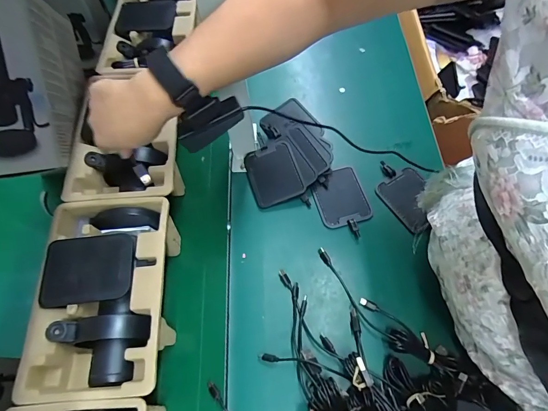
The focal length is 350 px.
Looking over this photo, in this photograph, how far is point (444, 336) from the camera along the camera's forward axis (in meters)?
0.450

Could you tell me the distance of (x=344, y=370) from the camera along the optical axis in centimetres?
42.2

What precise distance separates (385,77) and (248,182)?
32.3 cm

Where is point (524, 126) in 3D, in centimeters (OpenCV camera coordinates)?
(13.7, -4.3, 19.0)

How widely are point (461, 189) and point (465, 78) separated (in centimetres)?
49.3

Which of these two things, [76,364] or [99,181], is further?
[99,181]

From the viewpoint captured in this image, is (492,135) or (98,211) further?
(98,211)

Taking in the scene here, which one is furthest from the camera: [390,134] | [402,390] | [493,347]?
[390,134]

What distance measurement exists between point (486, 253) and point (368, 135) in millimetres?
343

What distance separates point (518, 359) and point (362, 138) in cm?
40.0

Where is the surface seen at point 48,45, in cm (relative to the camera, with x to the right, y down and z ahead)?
(-30.6, -21.8, 47.2)

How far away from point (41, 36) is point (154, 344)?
42.6 centimetres

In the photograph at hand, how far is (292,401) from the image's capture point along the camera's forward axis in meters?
0.429

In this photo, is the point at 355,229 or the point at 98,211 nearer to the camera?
the point at 98,211

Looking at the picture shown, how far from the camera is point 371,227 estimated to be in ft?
1.709

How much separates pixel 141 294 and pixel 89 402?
0.112 metres

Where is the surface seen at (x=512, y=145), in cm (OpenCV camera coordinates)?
(13.6, -3.4, 19.8)

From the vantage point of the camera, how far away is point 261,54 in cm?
32.7

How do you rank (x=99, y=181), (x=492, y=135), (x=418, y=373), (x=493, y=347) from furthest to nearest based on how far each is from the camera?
(x=99, y=181) → (x=418, y=373) → (x=493, y=347) → (x=492, y=135)

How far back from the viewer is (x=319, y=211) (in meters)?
0.538

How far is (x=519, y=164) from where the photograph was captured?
0.197m

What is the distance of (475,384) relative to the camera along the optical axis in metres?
0.423

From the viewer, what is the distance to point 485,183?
229 millimetres
